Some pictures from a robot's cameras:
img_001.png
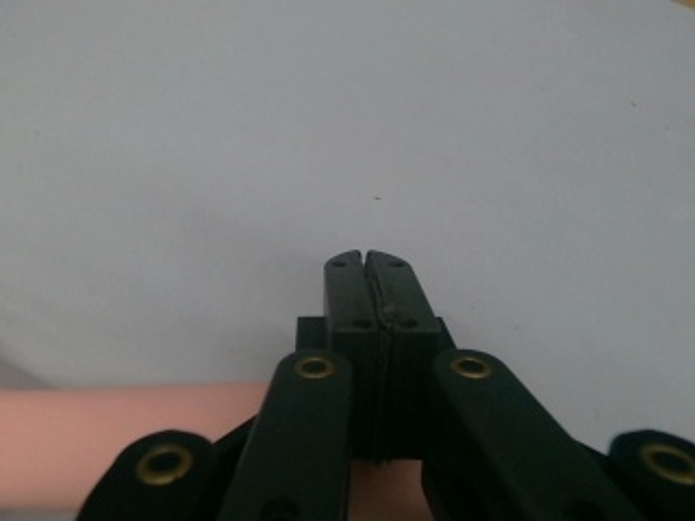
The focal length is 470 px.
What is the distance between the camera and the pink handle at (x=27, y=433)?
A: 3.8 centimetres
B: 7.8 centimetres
B
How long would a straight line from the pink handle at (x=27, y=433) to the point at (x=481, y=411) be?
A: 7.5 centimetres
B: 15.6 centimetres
A
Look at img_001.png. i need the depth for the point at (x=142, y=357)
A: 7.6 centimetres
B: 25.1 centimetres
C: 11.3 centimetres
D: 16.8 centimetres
C
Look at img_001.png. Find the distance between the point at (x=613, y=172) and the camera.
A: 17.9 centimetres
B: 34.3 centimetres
A
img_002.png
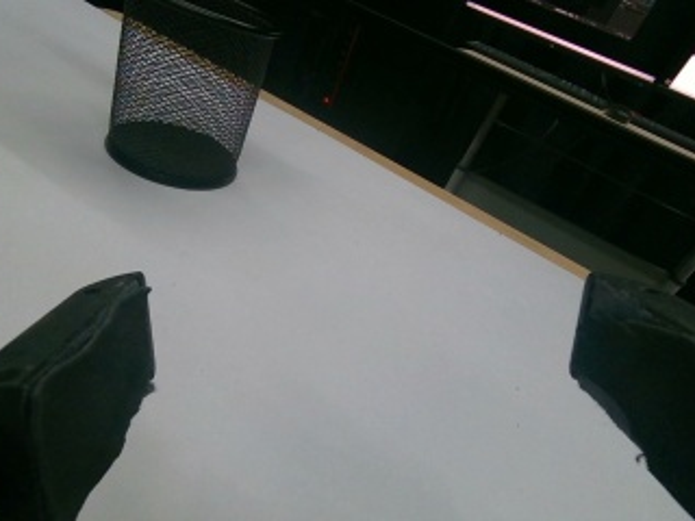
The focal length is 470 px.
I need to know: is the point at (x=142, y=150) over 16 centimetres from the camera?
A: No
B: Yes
B
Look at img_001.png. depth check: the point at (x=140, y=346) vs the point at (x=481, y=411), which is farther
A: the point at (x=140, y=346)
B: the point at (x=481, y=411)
A
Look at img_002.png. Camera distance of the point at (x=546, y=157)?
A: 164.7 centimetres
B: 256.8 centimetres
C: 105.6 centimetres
A
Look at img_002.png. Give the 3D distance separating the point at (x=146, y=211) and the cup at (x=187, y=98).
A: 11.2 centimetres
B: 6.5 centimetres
B
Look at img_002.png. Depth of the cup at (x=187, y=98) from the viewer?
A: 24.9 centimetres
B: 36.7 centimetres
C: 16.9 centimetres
A
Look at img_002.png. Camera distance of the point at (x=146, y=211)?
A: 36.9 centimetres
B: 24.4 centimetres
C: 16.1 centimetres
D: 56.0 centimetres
B
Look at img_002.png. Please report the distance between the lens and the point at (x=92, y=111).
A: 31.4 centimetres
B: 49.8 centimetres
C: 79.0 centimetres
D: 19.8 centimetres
A
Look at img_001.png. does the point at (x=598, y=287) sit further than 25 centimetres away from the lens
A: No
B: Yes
A
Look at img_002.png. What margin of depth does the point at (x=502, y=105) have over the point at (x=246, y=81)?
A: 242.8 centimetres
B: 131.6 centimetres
B
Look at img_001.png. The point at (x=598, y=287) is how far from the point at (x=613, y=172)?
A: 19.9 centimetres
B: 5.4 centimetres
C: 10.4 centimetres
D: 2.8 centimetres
B
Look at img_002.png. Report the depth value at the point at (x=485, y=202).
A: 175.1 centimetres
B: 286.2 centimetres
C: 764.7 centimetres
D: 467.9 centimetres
A
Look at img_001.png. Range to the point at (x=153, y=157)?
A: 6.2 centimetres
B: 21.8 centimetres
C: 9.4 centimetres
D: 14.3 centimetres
D
